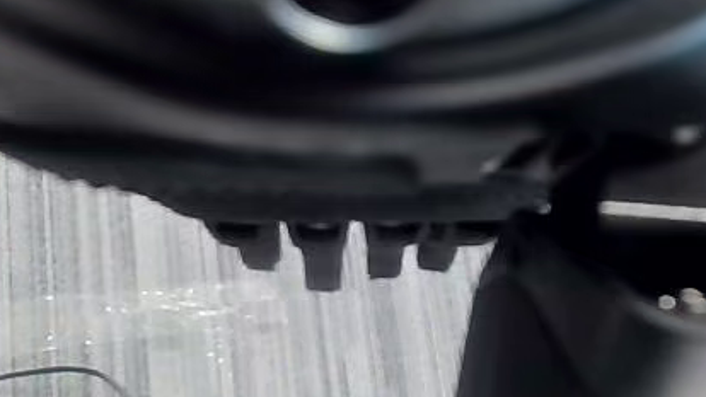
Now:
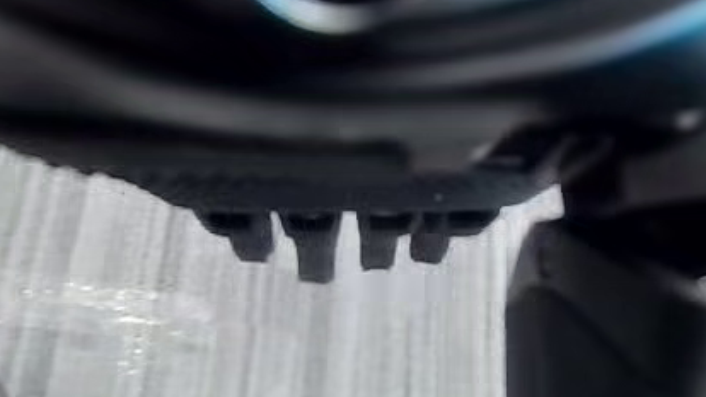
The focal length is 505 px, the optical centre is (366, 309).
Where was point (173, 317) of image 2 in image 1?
[242, 302]
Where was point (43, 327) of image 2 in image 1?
[132, 338]
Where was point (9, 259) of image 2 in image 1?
[83, 283]
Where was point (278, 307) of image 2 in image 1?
hidden
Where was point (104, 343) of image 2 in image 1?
[189, 340]
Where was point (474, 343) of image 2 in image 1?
hidden
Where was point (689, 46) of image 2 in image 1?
moved
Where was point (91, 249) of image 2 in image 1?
[151, 256]
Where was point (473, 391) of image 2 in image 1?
hidden
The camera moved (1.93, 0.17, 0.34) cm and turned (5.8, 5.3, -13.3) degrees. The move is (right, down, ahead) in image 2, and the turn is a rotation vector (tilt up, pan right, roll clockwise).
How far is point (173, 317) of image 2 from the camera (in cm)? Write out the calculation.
Match in image 1: (242, 302)
Lens distortion: small
With the camera's turn undone = (242, 302) rotated by (-5.8, -5.3, 13.3) degrees = (191, 319)
Disparity in x = 191 - 173 = 18 px
Pixels from centre = 191 - 366 = -175 px
Depth = (focal length * move right - pixels from centre * move ahead) / disparity = (505 * 1.93 - (-175) * 0.34) / 18 = (974.65 - (-59.5)) / 18 = 1034.15 / 18 = 57.5 cm
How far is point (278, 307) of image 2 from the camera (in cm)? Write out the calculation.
Match in image 1: hidden, so can't triangulate
Depth by eye: about 63.7 cm
